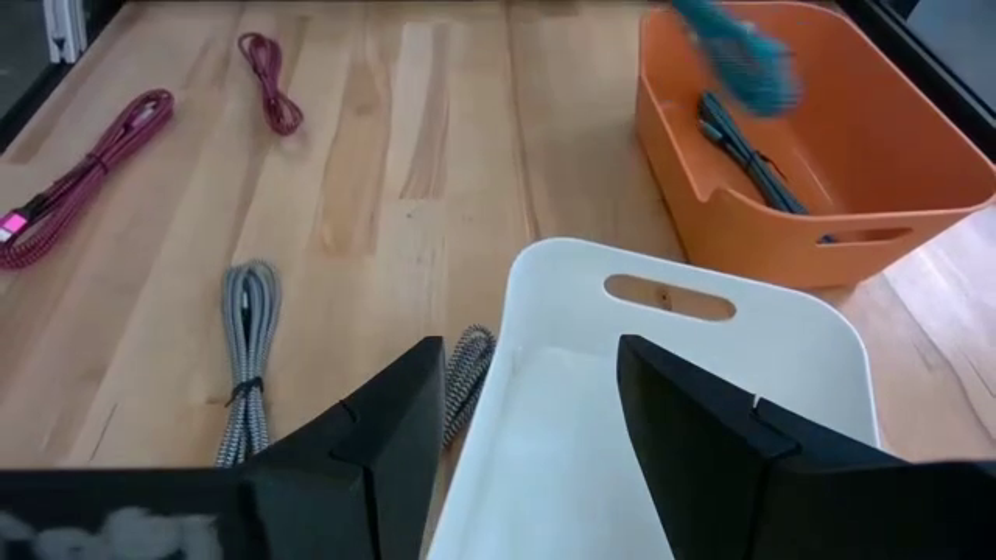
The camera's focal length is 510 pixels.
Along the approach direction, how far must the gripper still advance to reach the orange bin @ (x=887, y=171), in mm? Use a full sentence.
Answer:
Measured along the approach axis, the fingertips are short of the orange bin @ (x=887, y=171) by 217 mm.
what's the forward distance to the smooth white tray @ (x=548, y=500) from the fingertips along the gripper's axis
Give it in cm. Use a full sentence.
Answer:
The along-axis distance from the fingertips to the smooth white tray @ (x=548, y=500) works out to 8 cm.
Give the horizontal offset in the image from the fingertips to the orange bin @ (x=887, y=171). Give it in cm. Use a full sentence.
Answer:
The lateral offset of the orange bin @ (x=887, y=171) from the gripper fingertips is 23 cm right.
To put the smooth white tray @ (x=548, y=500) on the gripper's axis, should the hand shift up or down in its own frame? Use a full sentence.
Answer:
To aim directly at the smooth white tray @ (x=548, y=500), the end effector must shift, in its own frame, down.
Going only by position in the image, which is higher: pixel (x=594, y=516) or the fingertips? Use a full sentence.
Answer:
In the image, the fingertips appear higher than pixel (x=594, y=516).
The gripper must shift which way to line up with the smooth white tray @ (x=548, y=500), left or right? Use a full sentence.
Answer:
With the gripper as reference, the smooth white tray @ (x=548, y=500) sits to the right.
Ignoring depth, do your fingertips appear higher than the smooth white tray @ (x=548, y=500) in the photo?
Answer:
Yes.
